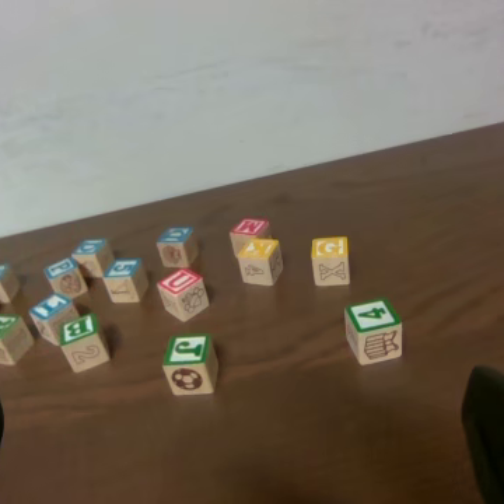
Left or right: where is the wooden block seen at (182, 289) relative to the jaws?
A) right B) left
B)
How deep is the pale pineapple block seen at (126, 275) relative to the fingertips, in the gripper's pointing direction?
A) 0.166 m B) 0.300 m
B)
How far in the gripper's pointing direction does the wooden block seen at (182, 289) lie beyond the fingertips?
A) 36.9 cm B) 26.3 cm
B)
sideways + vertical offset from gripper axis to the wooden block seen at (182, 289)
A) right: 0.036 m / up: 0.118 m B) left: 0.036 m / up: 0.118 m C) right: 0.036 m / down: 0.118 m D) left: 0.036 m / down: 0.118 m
D)
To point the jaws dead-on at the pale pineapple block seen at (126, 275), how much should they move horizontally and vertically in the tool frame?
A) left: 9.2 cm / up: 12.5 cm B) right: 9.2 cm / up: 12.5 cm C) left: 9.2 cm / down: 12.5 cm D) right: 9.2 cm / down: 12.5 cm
C)
